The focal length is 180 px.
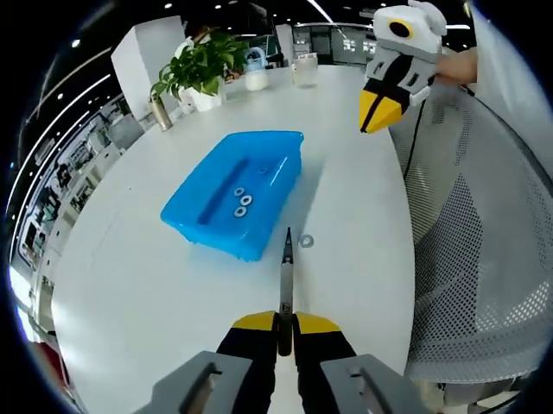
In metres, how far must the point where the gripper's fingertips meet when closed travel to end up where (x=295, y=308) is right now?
0.042

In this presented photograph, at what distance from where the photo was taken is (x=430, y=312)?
121 millimetres

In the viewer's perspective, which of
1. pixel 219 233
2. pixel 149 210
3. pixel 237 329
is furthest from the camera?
pixel 149 210

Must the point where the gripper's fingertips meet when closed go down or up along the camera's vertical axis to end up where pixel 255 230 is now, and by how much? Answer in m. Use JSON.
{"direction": "up", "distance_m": 0.053}

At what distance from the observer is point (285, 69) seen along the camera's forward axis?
100.5 centimetres

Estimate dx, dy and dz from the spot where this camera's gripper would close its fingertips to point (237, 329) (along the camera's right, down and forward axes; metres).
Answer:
(-0.029, -0.006, -0.038)

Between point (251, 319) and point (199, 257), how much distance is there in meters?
0.140

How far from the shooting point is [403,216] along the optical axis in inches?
7.34

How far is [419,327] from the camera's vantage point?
4.75 inches

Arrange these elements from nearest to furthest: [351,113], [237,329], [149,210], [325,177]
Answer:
[237,329]
[325,177]
[149,210]
[351,113]

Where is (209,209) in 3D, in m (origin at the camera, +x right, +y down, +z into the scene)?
(-0.107, -0.021, 0.230)

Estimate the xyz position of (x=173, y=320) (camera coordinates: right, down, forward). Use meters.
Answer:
(-0.132, 0.111, 0.157)

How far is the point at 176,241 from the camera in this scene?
217 millimetres

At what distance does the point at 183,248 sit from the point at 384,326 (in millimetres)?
245

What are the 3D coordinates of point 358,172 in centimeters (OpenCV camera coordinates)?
(9.8, -7.2, 23.6)

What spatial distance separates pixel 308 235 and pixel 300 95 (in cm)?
53.0

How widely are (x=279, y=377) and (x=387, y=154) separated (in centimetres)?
33.1

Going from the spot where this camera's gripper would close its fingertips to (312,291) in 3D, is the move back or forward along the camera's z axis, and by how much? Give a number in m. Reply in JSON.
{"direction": "forward", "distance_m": 0.044}

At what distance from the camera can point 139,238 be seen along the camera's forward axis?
236 mm

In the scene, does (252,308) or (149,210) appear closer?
(252,308)

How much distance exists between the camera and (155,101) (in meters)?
0.449

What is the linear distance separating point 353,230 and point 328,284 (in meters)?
0.065

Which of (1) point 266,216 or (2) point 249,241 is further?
(1) point 266,216

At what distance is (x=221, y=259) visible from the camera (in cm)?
19.2

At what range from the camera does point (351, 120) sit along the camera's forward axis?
337 millimetres

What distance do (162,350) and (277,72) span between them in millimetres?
1433
